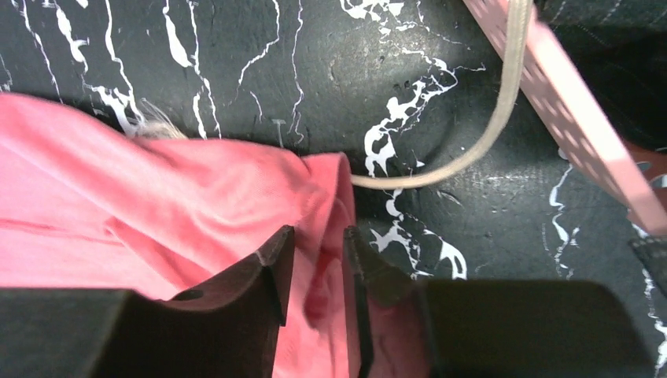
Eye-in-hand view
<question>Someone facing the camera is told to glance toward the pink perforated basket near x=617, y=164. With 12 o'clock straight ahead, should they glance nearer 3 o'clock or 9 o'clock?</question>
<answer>9 o'clock.</answer>
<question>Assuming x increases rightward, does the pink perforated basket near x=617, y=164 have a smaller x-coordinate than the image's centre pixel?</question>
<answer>No.</answer>
